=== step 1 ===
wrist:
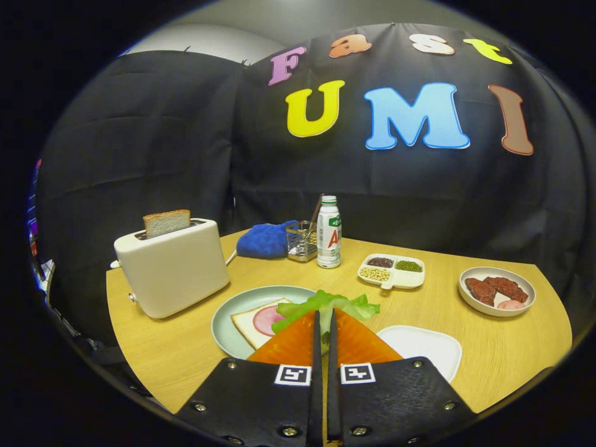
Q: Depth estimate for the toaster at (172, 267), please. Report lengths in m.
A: Approximately 0.304 m.
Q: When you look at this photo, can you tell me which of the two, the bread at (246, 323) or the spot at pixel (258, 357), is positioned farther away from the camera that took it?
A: The bread at (246, 323).
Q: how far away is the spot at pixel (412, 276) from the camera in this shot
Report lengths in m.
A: Approximately 0.392 m.
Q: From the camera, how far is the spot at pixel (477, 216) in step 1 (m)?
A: Approximately 0.412 m.
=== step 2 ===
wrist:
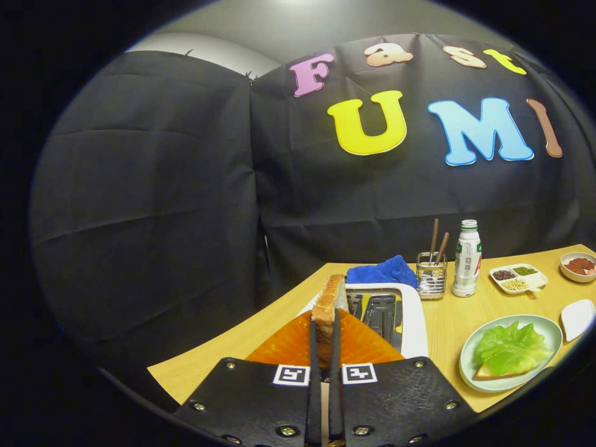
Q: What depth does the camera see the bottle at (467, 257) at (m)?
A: Approximately 0.309 m.
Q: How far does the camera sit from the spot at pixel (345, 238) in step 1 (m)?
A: Approximately 0.734 m.
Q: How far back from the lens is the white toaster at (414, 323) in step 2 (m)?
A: Approximately 0.125 m.
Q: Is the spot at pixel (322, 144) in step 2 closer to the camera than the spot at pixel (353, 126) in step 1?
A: No.
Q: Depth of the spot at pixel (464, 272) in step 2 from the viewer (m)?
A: Approximately 0.317 m.
